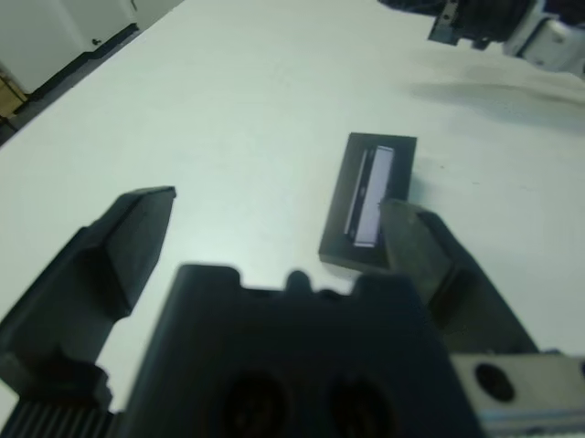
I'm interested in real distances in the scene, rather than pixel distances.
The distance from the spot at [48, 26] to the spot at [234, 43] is 71.8 inches.
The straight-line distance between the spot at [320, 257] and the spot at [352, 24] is 16.4 inches.
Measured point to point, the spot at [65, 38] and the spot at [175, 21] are 63.5 inches apart.
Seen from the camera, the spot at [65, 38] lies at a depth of 62.8 inches.
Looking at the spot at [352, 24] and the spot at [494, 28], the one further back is the spot at [352, 24].
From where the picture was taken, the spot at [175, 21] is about 23.3 inches away.
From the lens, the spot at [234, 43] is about 19.0 inches away.
